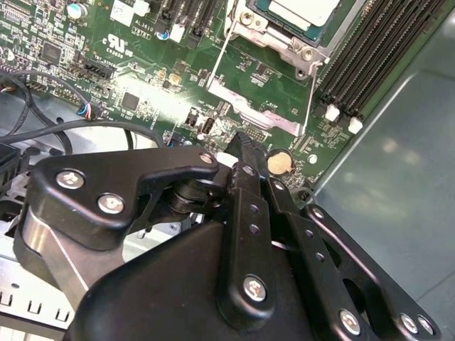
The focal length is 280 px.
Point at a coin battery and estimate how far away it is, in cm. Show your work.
Pixel: (279, 161)
Endpoints: (275, 149), (284, 174)
Apparent span = sqrt((284 - 275)^2 + (174 - 149)^2) = 27 px
True span ≈ 2.2 cm
Depth = focal length * true span / apparent span = 280 * 2.2 / 27 = 22.8 cm
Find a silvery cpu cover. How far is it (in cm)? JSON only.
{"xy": [307, 54], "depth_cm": 18.6}
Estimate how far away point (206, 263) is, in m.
0.07
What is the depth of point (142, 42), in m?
0.19
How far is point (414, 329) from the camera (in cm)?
7.7
